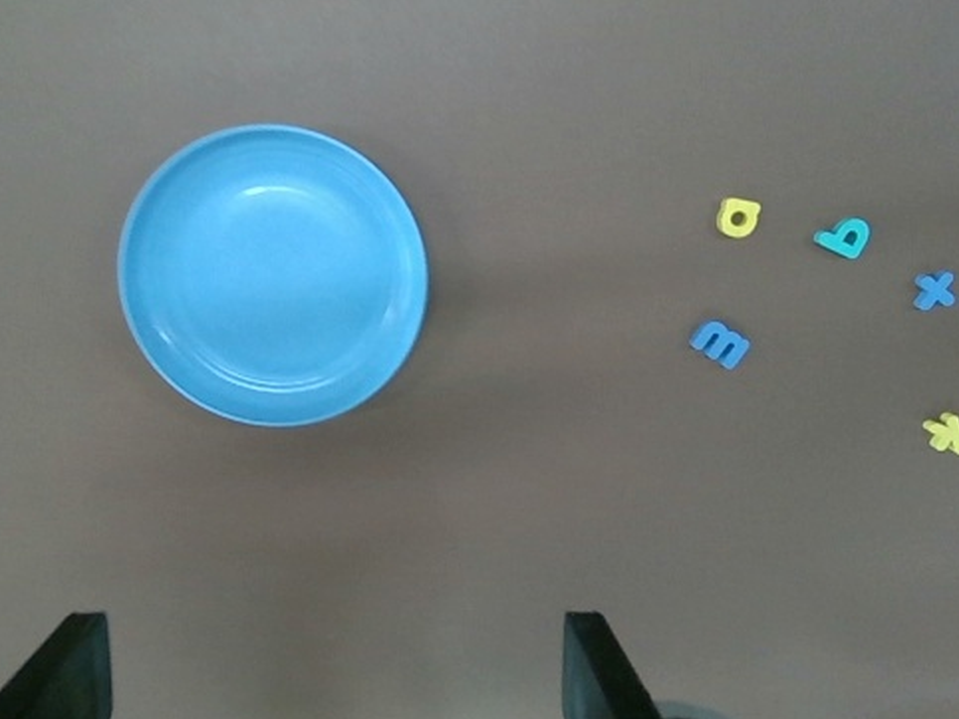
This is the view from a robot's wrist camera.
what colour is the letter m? blue
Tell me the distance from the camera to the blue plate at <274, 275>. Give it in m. 0.514 metres
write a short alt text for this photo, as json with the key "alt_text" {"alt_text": "an empty round plate on a plain surface with a few small colourful letter and symbol pieces to its right"}
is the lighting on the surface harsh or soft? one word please soft
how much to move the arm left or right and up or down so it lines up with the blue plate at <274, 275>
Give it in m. left by 0.065 metres / up by 0.073 metres
